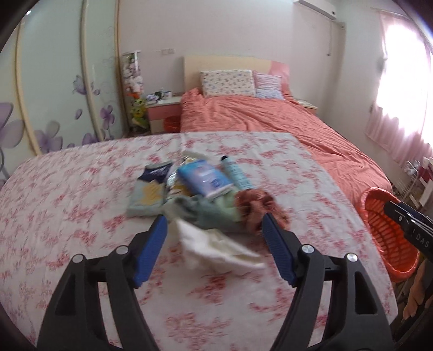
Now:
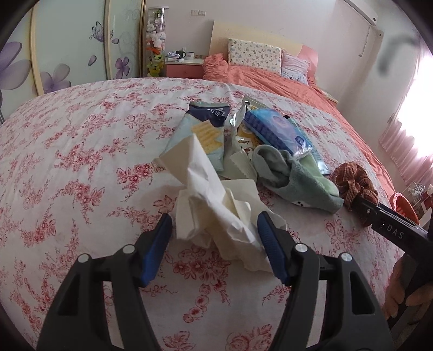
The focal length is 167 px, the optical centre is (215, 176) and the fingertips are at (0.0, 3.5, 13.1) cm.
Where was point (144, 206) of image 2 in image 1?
[120, 241]
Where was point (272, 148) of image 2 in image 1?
[184, 197]
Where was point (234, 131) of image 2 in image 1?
[171, 185]
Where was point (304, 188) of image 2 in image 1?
[210, 220]
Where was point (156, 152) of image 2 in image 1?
[125, 206]
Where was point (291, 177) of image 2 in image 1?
[199, 214]
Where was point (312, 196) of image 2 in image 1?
[219, 224]
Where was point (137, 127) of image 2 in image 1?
[114, 189]
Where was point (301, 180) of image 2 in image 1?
[205, 215]
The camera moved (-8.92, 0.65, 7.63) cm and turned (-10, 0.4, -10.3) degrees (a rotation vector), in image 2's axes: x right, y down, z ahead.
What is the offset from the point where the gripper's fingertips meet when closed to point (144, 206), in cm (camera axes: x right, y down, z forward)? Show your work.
Match in image 1: (120, 241)
Lens distortion: too large to triangulate
Depth by eye ≈ 12.9 cm
Right of the camera ≈ -6.0 cm
Down from the camera ≈ 2.5 cm
From the fingertips = (right, down, depth) - fingertips = (-6.0, 2.5, 12.9) - (0.0, 3.5, 13.1) = (-6.0, -1.0, -0.2) cm
Would the fingertips close on that exact spot? no
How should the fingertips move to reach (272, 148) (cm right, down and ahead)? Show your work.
Match in image 1: (184, 197)
Lens distortion: small
Corrected for the turn = (184, 197) rotated by (10, -0.4, 10.3) degrees = (182, 162)
Shift in x = 182 - 272 = -90 px
Pixels from centre = 182 - 215 = -33 px
Depth = (focal length × move right - pixels from centre × move ahead) / shift = (167 × (-8.92) - (-33) × 7.63) / (-90) = (-1489.64 - (-251.79)) / (-90) = -1237.85 / (-90) = 13.8 cm
Right of the camera ≈ 5.0 cm
Down from the camera ≈ -2.4 cm
From the fingertips = (right, down, depth) - fingertips = (5.0, -2.4, 13.8) - (0.0, 3.5, 13.1) = (5.0, -5.9, 0.7) cm
Would the fingertips close on that exact spot? no
